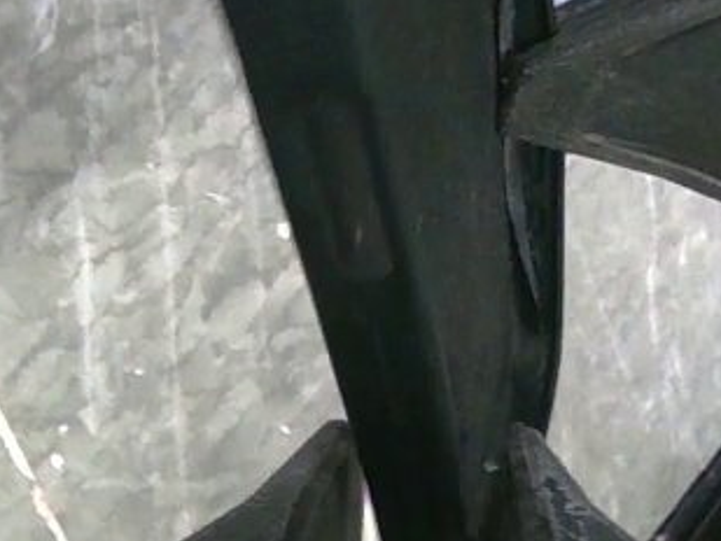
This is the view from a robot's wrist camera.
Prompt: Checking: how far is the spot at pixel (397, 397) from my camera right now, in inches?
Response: 4.2

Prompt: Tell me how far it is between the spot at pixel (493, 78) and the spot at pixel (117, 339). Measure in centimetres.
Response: 19.3

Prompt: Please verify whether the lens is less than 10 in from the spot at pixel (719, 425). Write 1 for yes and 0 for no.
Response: 0

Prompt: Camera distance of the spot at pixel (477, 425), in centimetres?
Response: 12.7

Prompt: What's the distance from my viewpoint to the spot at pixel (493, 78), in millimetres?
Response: 142

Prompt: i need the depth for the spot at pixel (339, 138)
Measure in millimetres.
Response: 86

